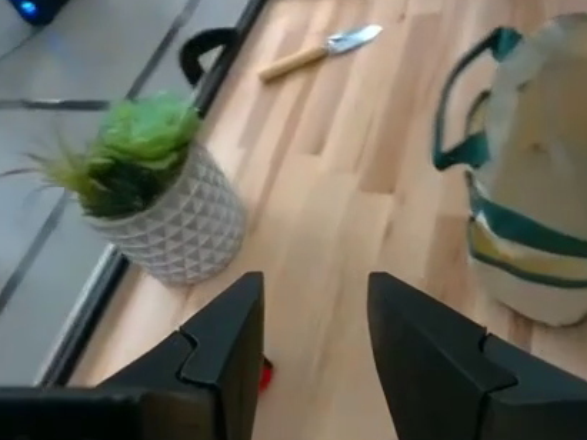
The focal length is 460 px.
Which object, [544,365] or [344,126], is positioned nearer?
[544,365]

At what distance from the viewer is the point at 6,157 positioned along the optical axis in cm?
244.7

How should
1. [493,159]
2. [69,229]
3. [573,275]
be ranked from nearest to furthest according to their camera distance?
[573,275], [493,159], [69,229]

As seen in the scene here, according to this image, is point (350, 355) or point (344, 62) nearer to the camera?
point (350, 355)

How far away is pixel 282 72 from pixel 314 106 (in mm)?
90

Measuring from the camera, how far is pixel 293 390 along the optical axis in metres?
0.397

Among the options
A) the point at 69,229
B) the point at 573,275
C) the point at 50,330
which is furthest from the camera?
the point at 69,229

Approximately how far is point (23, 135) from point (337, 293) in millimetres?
2669

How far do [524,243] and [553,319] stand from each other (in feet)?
0.372

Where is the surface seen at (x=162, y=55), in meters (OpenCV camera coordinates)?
(-0.717, -0.898, 2.473)

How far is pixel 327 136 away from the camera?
1.793 feet

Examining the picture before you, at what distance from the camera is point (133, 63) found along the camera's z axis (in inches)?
99.05

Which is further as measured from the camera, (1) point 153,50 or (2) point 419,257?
(1) point 153,50

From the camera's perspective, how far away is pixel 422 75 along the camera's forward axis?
557mm

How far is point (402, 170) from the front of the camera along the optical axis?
0.490m

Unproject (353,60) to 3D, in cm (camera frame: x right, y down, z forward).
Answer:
(7.8, -20.9, 60.7)

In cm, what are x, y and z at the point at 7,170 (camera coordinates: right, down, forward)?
(-152.5, -26.3, 238.0)

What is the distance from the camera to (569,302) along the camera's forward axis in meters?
0.300

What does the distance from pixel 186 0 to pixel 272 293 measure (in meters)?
2.733

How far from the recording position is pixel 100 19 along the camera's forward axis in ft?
9.657

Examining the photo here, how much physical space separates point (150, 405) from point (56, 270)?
208.6 cm

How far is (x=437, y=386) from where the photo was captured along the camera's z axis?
0.071m

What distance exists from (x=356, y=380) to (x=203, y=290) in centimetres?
18.2
